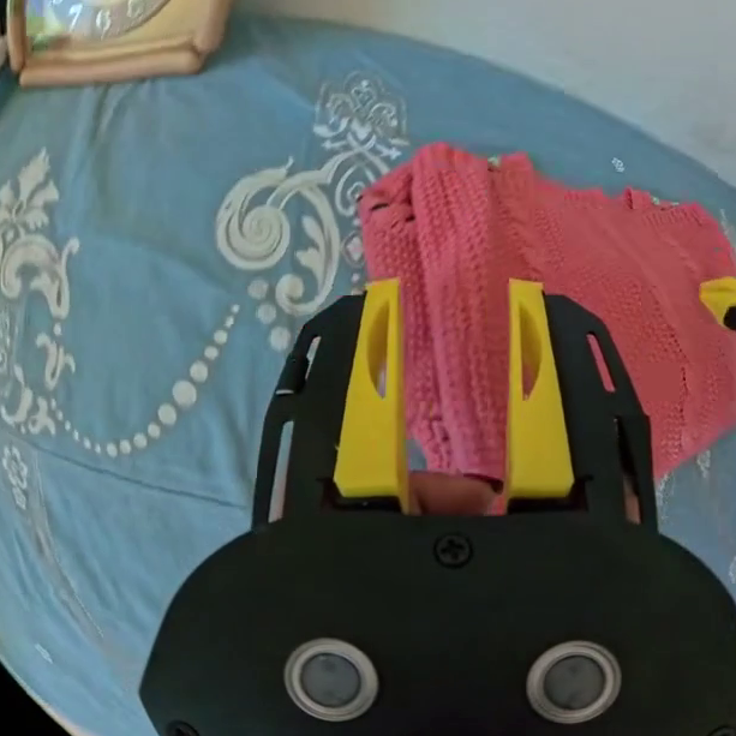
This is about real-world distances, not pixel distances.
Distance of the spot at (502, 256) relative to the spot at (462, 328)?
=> 7.8cm
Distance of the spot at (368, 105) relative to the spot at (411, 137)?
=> 6.4cm
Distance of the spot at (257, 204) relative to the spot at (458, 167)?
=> 17.7cm
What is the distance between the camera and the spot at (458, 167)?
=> 23.9cm
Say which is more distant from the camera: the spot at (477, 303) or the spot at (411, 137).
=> the spot at (411, 137)
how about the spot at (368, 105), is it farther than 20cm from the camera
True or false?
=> true
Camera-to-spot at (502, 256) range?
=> 24.6cm
